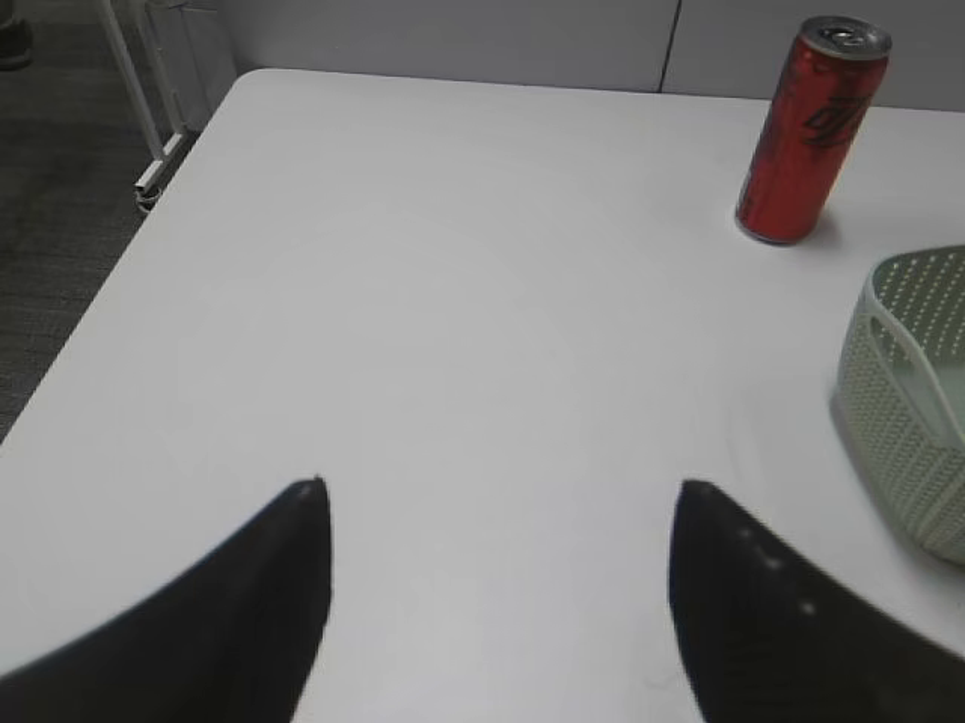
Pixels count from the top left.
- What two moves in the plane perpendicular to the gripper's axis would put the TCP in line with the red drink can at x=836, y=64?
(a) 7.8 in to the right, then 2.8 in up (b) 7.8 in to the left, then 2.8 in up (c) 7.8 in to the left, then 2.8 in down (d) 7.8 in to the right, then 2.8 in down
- a
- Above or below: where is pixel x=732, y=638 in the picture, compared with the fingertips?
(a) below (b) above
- a
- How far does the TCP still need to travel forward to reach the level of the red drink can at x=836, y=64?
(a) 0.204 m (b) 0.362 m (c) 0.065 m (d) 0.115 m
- b
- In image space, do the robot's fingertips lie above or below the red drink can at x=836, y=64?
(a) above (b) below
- b
